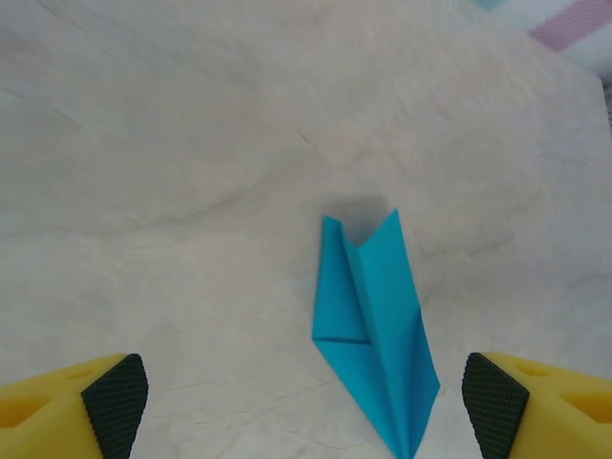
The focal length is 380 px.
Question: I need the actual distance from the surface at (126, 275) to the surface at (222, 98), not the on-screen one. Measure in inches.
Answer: 5.7in

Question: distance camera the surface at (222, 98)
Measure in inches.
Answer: 11.1in

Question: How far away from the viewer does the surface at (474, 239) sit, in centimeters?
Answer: 39.4cm

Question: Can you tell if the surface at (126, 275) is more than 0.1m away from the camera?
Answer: yes

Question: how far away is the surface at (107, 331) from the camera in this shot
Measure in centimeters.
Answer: 21.6cm

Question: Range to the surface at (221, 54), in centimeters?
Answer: 28.7cm

